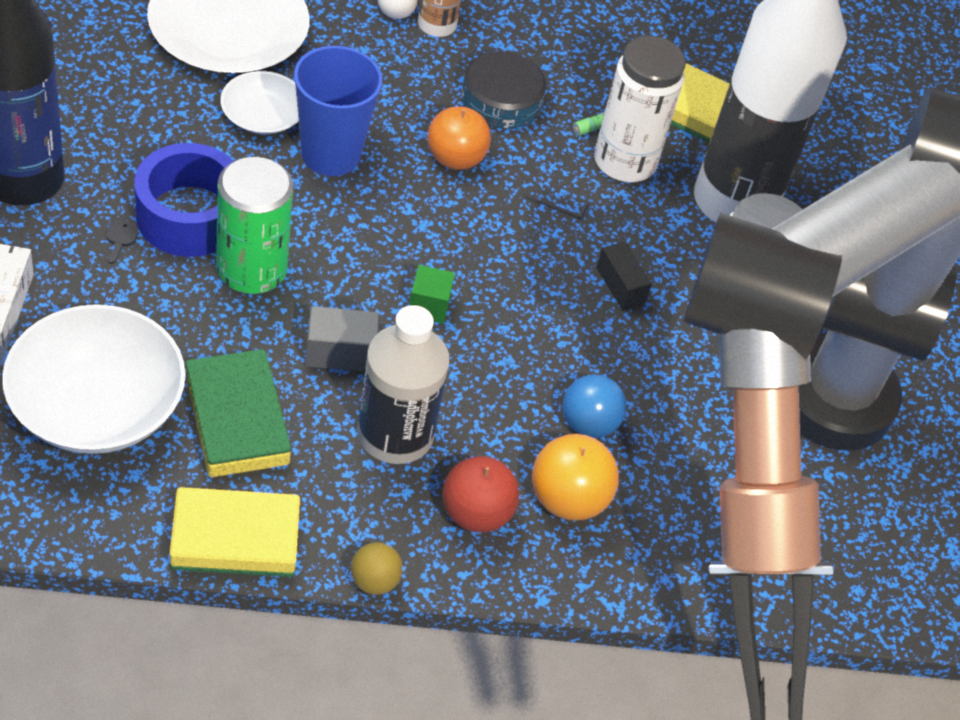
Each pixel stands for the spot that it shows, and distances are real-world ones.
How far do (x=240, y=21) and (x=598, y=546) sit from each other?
2.313 feet

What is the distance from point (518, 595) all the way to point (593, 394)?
193 millimetres

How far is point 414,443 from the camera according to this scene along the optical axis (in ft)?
4.951

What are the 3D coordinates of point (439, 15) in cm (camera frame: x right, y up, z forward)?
(-4.3, 36.4, 183.9)

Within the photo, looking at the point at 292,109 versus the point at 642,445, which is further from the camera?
the point at 292,109

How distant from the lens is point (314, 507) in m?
1.491

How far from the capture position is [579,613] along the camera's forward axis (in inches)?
57.63

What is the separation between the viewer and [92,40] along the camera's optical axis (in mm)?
1790

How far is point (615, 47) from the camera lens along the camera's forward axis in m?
1.890

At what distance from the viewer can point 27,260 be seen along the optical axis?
5.134 feet

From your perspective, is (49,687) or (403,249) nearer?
(403,249)

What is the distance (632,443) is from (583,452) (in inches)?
4.59

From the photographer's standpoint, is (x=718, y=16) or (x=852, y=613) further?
(x=718, y=16)

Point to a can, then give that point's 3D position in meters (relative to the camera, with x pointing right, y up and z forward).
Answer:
[504,89], at (0.025, 0.276, 1.778)

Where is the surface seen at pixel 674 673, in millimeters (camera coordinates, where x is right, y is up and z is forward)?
(268, -432, 2402)

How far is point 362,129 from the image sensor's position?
66.02 inches

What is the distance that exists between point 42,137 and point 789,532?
0.777 metres

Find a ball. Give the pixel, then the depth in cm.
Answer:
[594,406], 153.2 cm

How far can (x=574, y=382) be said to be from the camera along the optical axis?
1.557m
